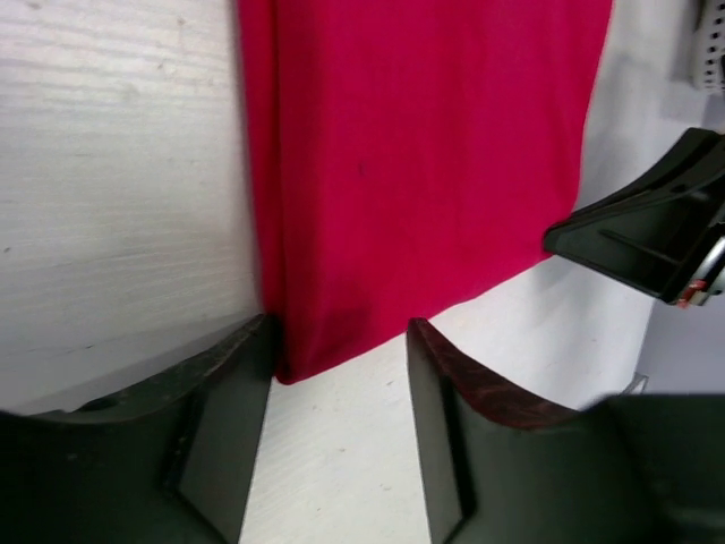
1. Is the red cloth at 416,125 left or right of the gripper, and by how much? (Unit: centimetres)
right by 2.8 centimetres
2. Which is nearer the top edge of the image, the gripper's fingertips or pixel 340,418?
the gripper's fingertips
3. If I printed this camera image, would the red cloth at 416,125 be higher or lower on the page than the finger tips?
higher
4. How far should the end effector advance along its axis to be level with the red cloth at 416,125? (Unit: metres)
approx. 0.068 metres
